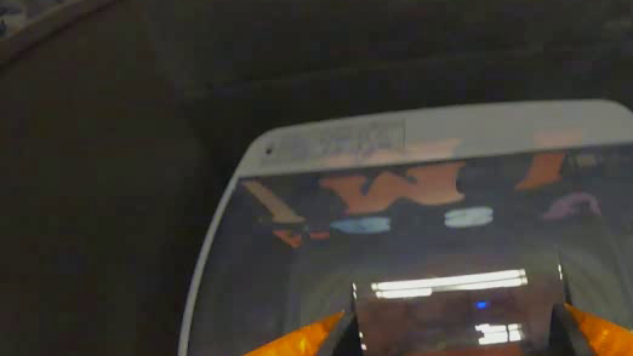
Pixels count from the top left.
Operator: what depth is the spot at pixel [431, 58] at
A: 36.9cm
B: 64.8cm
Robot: B
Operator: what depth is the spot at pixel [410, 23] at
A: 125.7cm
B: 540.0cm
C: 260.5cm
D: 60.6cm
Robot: D
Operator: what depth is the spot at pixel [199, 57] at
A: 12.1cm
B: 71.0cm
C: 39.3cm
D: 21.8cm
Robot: B
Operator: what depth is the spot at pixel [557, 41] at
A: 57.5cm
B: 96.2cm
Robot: A
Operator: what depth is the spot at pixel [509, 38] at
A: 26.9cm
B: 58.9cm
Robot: B
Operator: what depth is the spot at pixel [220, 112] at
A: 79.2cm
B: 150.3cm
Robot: A
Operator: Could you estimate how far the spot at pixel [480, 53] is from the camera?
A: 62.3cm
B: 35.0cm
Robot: A
